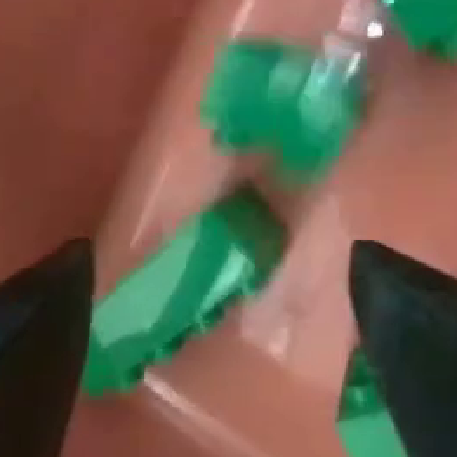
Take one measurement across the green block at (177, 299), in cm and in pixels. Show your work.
Real span ≈ 2.2 cm
Edge pixels: (146, 260), (202, 331)
Apparent span = √((202 − 146)² + (331 − 260)²) = 90 px
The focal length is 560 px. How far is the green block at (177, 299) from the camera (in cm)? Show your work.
Depth = focal length × real span / apparent span = 560 × 2.2 / 90 = 13.7 cm
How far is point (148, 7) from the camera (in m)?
0.133
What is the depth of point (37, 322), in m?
0.072
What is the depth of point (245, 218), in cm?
14.1
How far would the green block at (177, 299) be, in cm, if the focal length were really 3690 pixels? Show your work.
Depth = focal length × real span / apparent span = 3690 × 2.2 / 90 = 90.2 cm
